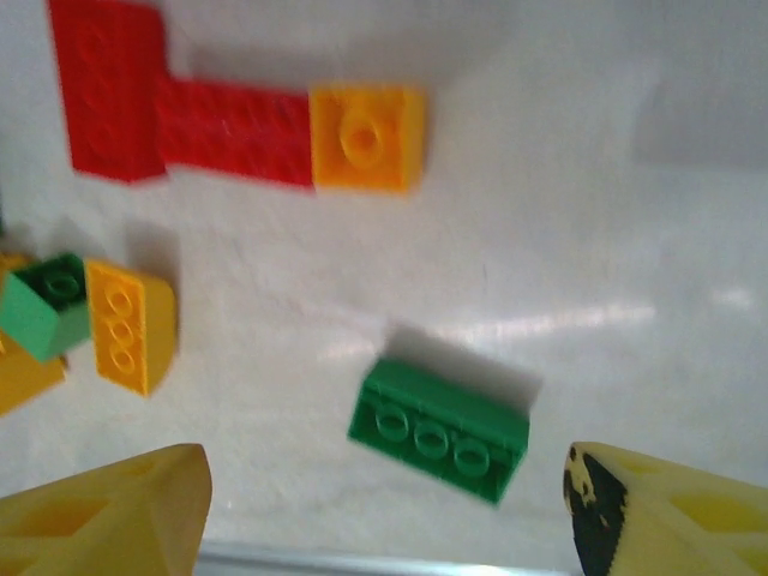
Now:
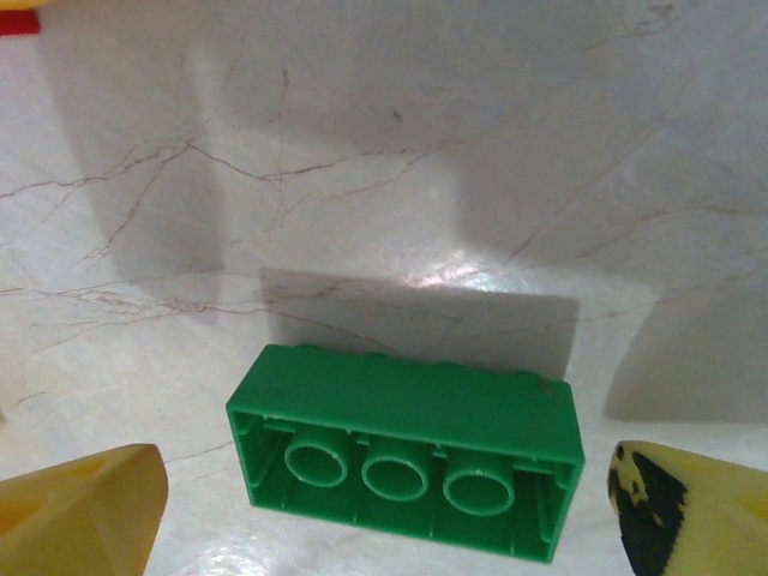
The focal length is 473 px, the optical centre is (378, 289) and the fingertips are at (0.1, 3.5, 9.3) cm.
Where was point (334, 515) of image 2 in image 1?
[391, 451]
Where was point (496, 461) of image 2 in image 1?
[484, 444]
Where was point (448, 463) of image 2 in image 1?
[460, 441]
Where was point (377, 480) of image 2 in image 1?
[422, 443]
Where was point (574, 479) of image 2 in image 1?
[520, 462]
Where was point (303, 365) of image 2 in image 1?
[401, 370]
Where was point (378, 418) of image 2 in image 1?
[433, 400]
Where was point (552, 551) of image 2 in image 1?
[499, 501]
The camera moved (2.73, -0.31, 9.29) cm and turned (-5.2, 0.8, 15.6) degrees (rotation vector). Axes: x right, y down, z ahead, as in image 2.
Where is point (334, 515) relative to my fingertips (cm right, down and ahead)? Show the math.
Same point in image 1: (391, 451)
Lens distortion: small
Corrected for the turn = (391, 451) rotated by (5.2, -0.8, -15.6) degrees = (420, 397)
Disparity in y = 397 - 515 = -118 px
Pixels from centre = 397 - 289 = 108 px
Depth = (focal length × move down - pixels from centre × move ahead) / disparity = (473 × (-0.31) - 108 × 9.29) / (-118) = (-146.63 - 1003.32) / (-118) = -1149.95 / (-118) = 9.7 cm
Right of the camera = (x - centre x) × depth / focal length = (334 - 378) × 9.7 / 473 = -0.9 cm
Down from the camera = (y - centre y) × depth / focal length = (515 - 289) × 9.7 / 473 = 4.6 cm
From the fingertips = (right, down, depth) - fingertips = (-0.9, 4.6, 9.7) - (0.1, 3.5, 9.3) = (-1.0, 1.1, 0.4) cm
Would the fingertips close on that exact spot? maybe
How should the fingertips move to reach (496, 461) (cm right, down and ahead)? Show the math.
Same point in image 1: (484, 444)
Lens distortion: small
Corrected for the turn = (484, 444) rotated by (5.2, -0.8, -15.6) degrees = (506, 366)
Disparity in y = 366 - 461 = -95 px
Pixels from centre = 366 - 289 = 77 px
Depth = (focal length × move down - pixels from centre × move ahead) / disparity = (473 × (-0.31) - 77 × 9.29) / (-95) = (-146.63 - 715.33) / (-95) = -861.96 / (-95) = 9.1 cm
Right of the camera = (x - centre x) × depth / focal length = (496 - 378) × 9.1 / 473 = 2.3 cm
Down from the camera = (y - centre y) × depth / focal length = (461 - 289) × 9.1 / 473 = 3.3 cm
From the fingertips = (right, down, depth) - fingertips = (2.3, 3.3, 9.1) - (0.1, 3.5, 9.3) = (2.2, -0.2, -0.2) cm
Would the fingertips close on that exact spot? maybe
